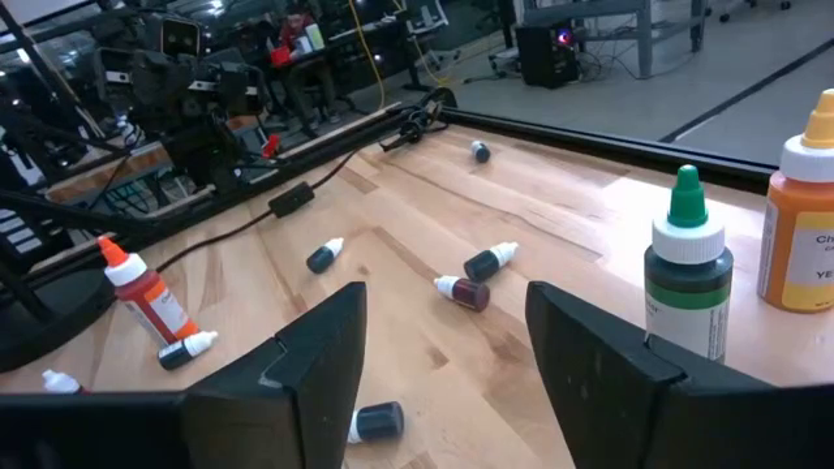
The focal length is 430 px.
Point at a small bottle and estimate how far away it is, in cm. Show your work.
Pixel: (143, 292)
Edge pixels: (98, 238), (182, 338)
Apparent size = sqrt((182 - 98)**2 + (338 - 238)**2) = 131 px
True size ~ 10.9 cm
Depth = focal length * true size / apparent size = 430 * 10.9 / 131 = 35.8 cm
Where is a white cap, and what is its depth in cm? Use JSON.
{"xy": [128, 271], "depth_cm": 34.6}
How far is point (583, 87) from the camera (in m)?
3.388
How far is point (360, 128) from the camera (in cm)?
79.7
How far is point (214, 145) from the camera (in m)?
0.647
